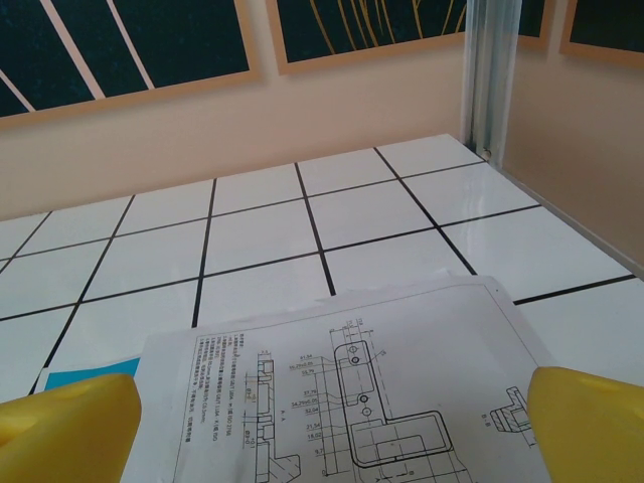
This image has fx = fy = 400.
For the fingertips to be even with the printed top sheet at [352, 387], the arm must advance 3.6 inches.
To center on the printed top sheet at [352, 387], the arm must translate right.
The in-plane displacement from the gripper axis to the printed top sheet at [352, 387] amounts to 0.6 inches to the right and 3.7 inches down.
